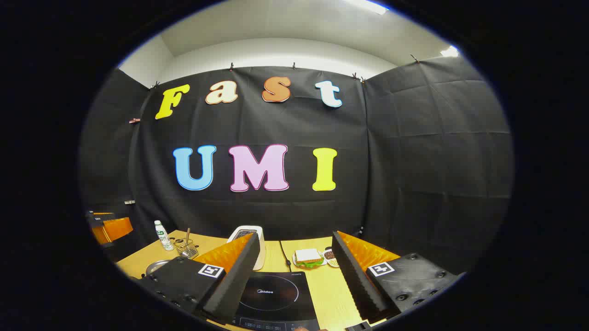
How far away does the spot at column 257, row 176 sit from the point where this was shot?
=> 34.3in.
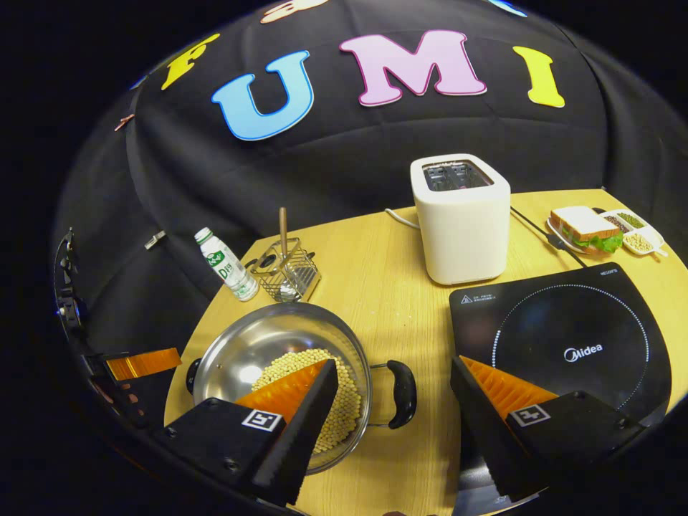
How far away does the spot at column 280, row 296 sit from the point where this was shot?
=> 16.4in.
